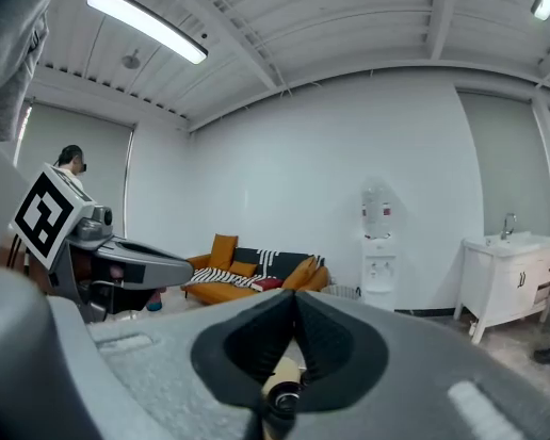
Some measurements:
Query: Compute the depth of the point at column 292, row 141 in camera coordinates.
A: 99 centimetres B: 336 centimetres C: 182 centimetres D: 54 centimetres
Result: C
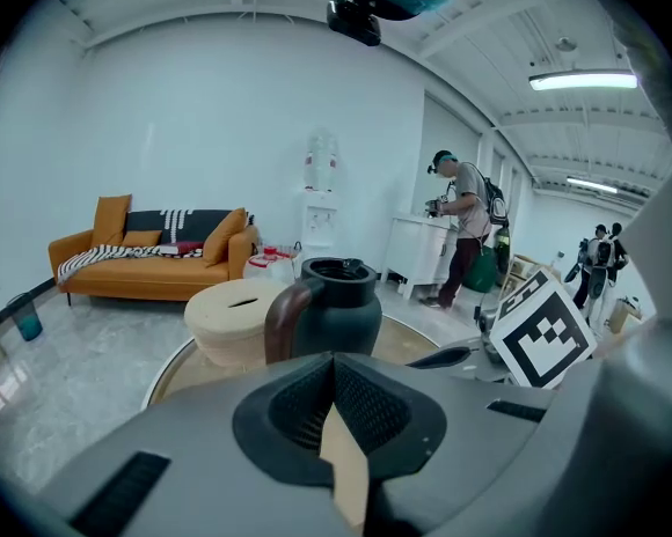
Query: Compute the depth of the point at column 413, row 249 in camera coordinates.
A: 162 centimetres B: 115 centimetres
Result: A
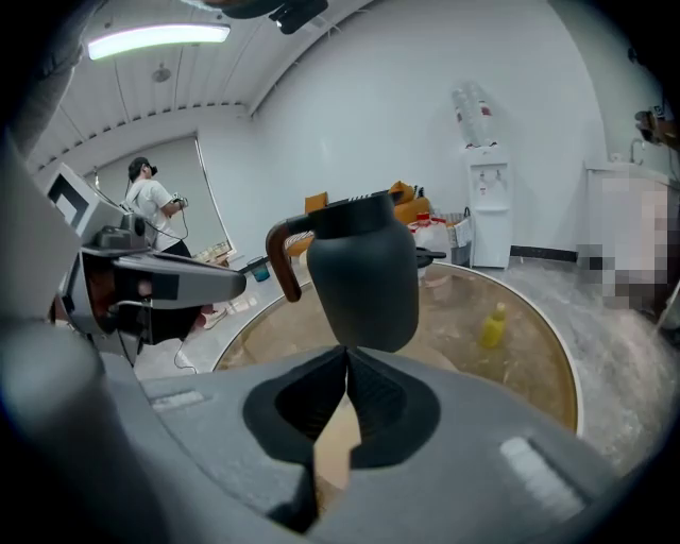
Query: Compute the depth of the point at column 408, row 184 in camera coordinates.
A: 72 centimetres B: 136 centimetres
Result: B
